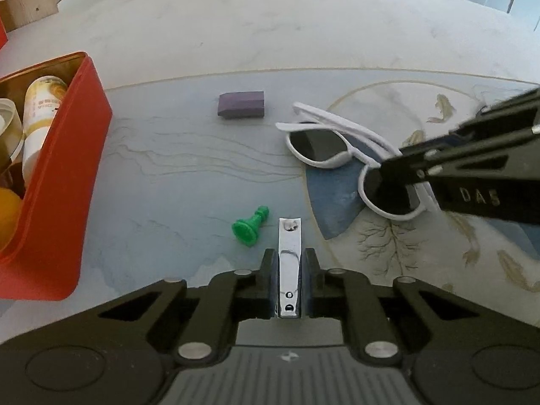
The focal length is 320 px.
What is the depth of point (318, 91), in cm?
27.2
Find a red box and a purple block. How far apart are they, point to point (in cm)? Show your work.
Red box: pixel (40, 262), depth ≈ 12.6 cm
Purple block: pixel (238, 103), depth ≈ 24.0 cm
Difference across the image ≈ 13.8 cm
Depth difference = 24.0 - 12.6 = 11.4 cm
Total distance = sqrt(difference across the image^2 + depth difference^2) = sqrt(13.8^2 + 11.4^2) = 17.9 cm
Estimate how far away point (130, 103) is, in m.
0.26
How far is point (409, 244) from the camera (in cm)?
18.6
